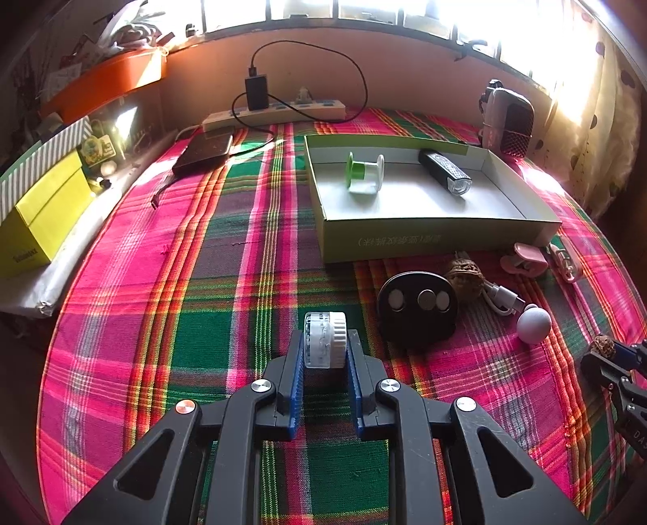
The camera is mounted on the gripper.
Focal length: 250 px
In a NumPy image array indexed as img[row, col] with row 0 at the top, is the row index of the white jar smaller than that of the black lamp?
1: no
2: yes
1: no
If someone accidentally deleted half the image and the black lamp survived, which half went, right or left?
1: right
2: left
2: left
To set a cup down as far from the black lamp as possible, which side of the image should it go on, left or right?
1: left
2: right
1: left
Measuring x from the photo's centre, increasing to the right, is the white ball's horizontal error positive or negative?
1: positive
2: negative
1: positive
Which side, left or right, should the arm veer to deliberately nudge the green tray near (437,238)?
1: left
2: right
2: right
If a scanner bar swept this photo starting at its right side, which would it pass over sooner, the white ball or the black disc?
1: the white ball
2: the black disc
1: the white ball
